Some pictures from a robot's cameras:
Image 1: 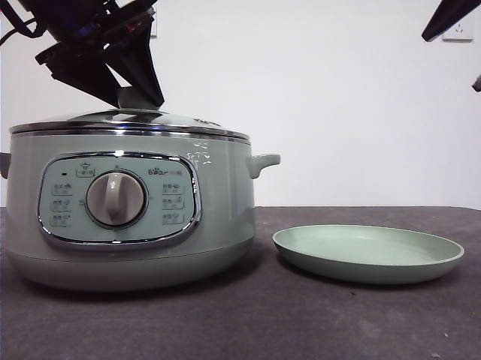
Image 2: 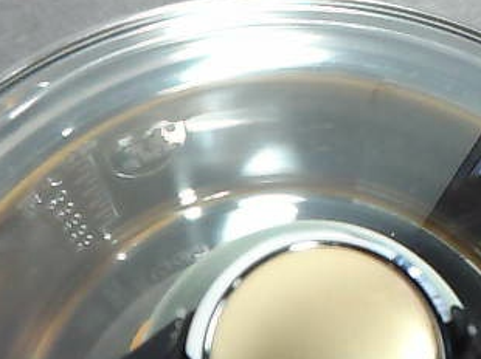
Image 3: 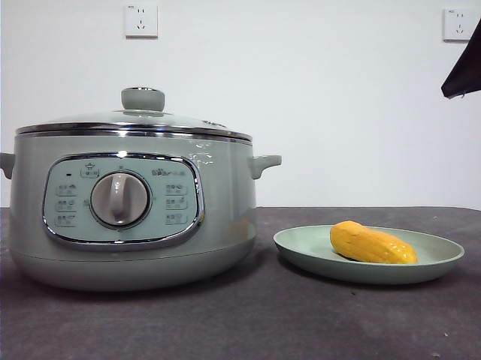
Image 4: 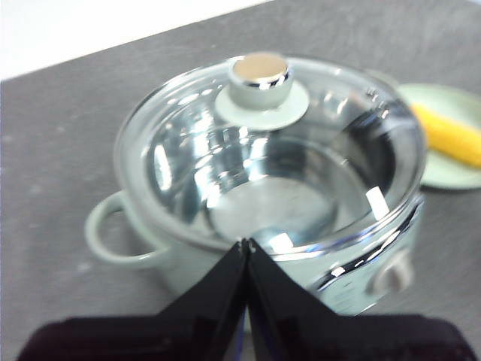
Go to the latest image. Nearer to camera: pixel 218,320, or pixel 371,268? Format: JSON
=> {"answer": "pixel 218,320"}
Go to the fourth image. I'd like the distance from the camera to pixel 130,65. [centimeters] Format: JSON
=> {"answer_cm": 64.9}
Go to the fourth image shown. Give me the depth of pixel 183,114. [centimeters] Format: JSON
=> {"answer_cm": 33.7}
